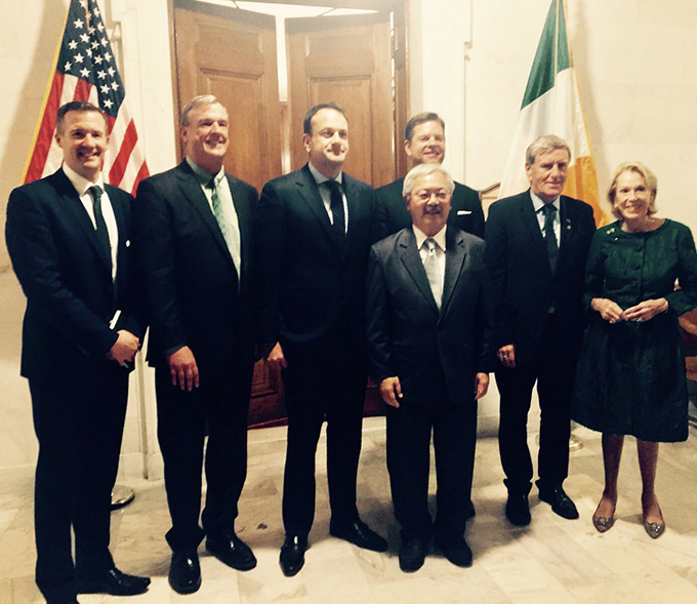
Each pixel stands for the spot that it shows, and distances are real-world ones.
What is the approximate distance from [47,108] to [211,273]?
1336mm

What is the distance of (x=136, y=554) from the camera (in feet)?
8.27

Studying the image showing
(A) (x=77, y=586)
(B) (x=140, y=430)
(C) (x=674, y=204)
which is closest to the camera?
(A) (x=77, y=586)

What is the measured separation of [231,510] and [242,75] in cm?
254

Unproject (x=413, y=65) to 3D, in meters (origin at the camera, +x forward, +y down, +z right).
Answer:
(3.61, -1.40, 0.38)

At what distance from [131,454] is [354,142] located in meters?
2.26

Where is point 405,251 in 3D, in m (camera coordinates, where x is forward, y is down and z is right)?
(2.23, -0.18, 0.21)

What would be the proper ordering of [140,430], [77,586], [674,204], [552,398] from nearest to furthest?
1. [77,586]
2. [552,398]
3. [140,430]
4. [674,204]

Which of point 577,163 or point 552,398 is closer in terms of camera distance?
point 552,398

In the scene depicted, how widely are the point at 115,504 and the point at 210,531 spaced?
2.65ft

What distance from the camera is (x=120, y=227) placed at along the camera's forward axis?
6.84 ft

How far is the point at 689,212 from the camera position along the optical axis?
3.98m

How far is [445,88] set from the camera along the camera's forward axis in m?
3.51

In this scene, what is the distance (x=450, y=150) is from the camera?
355cm

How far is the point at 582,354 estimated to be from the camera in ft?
8.49

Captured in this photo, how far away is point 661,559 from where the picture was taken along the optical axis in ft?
7.74

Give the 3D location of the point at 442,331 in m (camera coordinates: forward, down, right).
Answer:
(2.22, 0.11, 0.34)

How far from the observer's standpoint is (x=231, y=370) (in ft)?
7.38

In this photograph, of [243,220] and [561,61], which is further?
[561,61]

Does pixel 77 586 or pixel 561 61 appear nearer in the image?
pixel 77 586

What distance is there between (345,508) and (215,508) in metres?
0.53

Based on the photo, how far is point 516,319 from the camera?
254 centimetres

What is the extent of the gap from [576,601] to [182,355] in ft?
5.23
